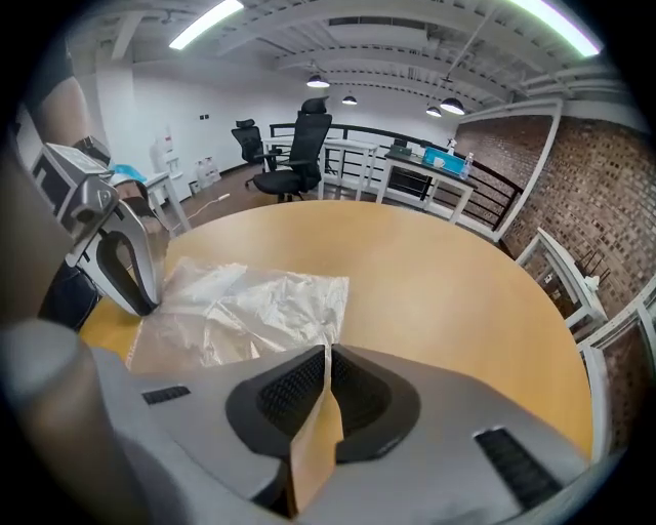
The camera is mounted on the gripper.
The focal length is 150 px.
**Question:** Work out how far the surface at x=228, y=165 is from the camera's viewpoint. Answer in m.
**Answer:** approximately 2.616 m

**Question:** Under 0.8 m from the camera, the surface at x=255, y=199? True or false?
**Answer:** false

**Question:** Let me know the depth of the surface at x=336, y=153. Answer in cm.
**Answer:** approximately 214.6 cm

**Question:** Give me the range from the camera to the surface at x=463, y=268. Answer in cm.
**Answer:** approximately 20.1 cm

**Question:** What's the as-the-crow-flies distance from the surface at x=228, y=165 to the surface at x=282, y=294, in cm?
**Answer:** approximately 390.1 cm

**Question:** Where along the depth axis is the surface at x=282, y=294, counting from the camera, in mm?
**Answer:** approximately 149 mm

